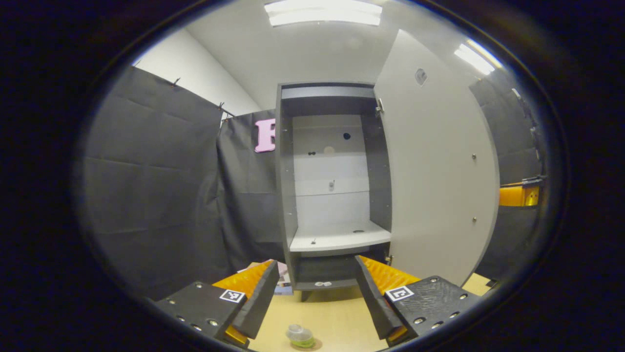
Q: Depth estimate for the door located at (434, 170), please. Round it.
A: 26 cm
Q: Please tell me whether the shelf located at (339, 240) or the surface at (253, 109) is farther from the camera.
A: the surface at (253, 109)
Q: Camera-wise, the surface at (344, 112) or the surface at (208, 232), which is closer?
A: the surface at (344, 112)
